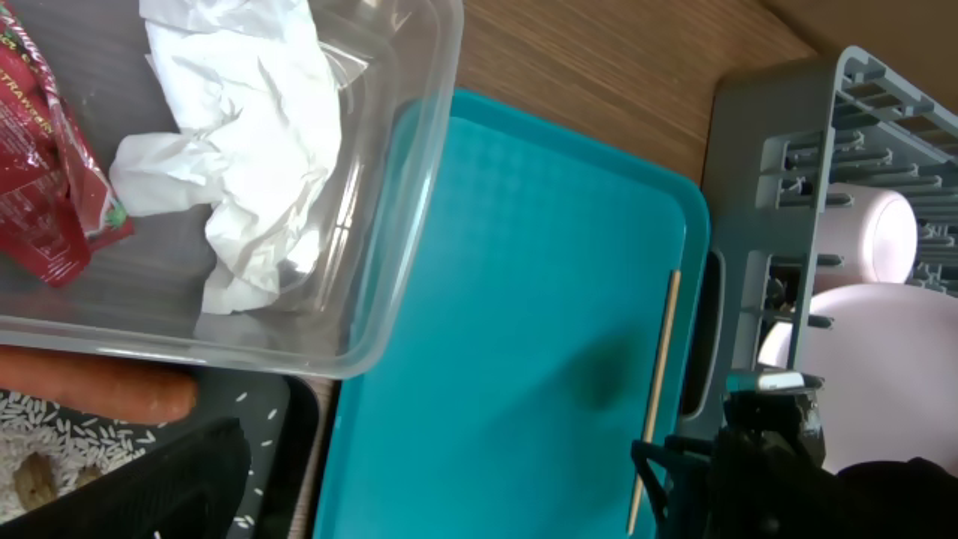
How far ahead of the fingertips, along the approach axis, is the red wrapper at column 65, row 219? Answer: 5.2 in
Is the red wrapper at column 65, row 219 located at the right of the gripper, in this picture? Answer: No
